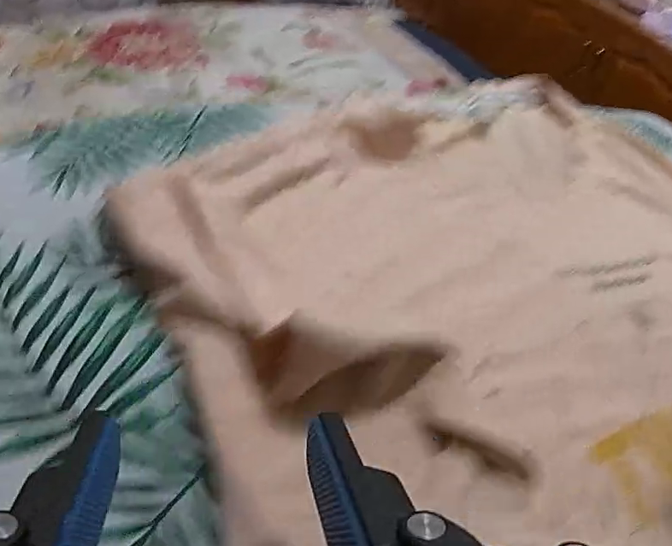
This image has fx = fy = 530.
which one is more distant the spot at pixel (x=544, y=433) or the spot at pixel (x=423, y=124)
spot at pixel (x=423, y=124)

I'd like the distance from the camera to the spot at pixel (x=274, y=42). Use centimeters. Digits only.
113.6

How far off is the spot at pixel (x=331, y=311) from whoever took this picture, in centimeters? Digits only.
20.9

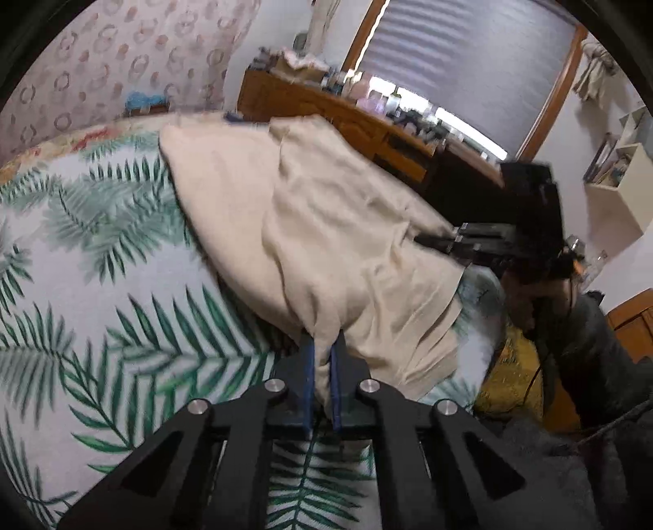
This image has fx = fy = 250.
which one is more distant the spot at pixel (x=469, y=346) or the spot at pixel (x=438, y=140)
spot at pixel (x=438, y=140)

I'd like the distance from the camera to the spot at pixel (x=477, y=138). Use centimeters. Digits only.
120.0

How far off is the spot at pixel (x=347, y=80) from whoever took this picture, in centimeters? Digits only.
142.1

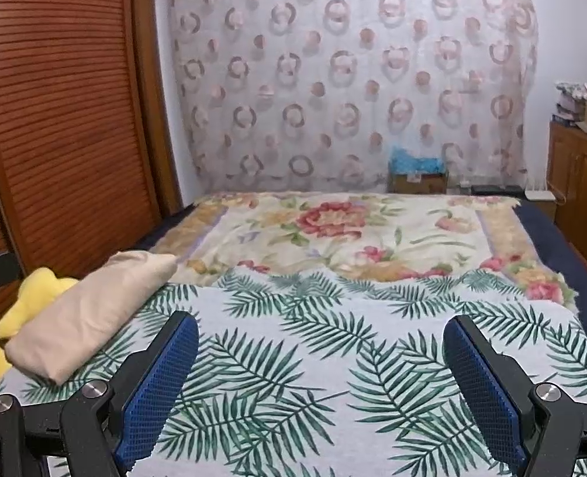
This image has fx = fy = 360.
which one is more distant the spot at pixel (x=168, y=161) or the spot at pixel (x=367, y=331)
spot at pixel (x=168, y=161)

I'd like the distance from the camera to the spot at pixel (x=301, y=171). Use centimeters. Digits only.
219.9

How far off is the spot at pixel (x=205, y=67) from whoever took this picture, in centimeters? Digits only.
203.8

